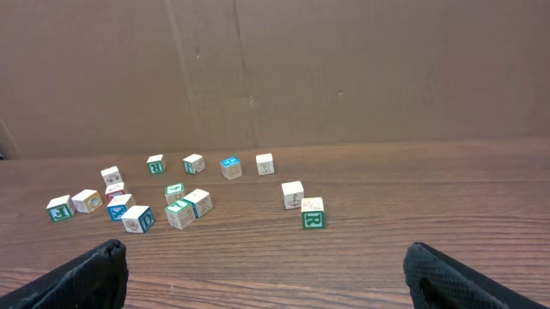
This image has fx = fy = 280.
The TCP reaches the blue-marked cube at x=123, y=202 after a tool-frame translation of 246mm to the left, 190mm down and 306mm forward.
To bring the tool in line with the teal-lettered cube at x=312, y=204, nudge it right.
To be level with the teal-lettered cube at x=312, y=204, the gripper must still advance 243mm.
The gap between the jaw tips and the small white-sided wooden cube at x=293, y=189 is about 326mm.
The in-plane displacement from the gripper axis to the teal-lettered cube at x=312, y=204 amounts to 52mm to the right and 149mm down.
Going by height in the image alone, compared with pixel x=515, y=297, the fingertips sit higher.
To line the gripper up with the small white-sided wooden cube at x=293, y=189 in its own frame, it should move 30mm to the right and 152mm down.
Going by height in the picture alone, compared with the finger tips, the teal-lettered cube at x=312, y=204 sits higher.
